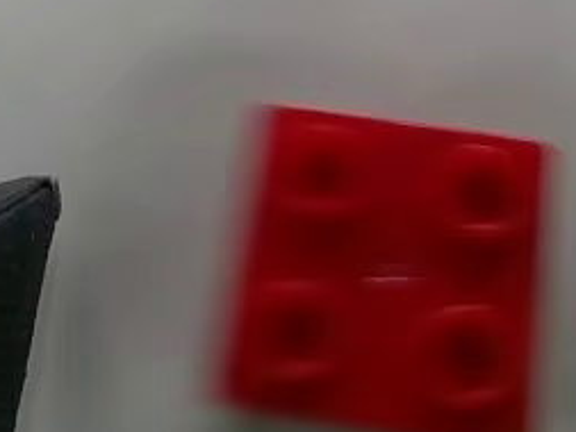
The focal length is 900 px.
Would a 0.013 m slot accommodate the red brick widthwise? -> No.
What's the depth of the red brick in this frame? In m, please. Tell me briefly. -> 0.092 m, roughly.
